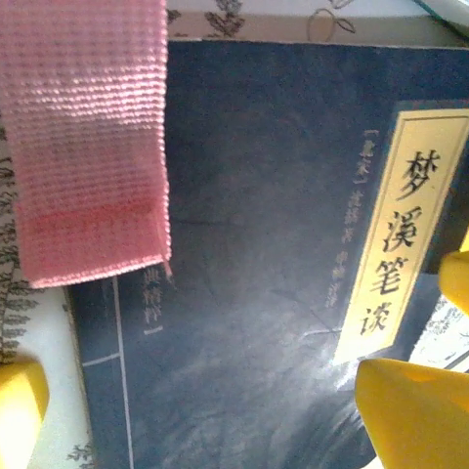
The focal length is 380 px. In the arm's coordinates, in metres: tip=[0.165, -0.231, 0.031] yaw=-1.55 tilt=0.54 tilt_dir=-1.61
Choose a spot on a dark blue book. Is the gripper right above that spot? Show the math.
Dark blue book: pixel (327, 165)
Where the gripper would land: (188, 345)
Error right in the image ≈ 0.040 m
Error up in the image ≈ 0.044 m
Image right, in the arm's axes = (cos(yaw), sin(yaw)) = (cos(-1.55), sin(-1.55)) = (0.021, -1.000)
Image up, in the arm's axes = (-sin(yaw), cos(yaw)) = (1.000, 0.021)
Move = error right × image right + error up × image up = 0.040 × (0.021, -1.000) + 0.044 × (1.000, 0.021) = (0.045, -0.039) m
Goal = tip + move = (0.165, -0.231) + (0.045, -0.039) = (0.210, -0.270) m
Distance to move = √(0.045² + (-0.039)²) = 0.060 m
Lined up (within 0.02 m)? 0.060 ≥ 0.02, so no
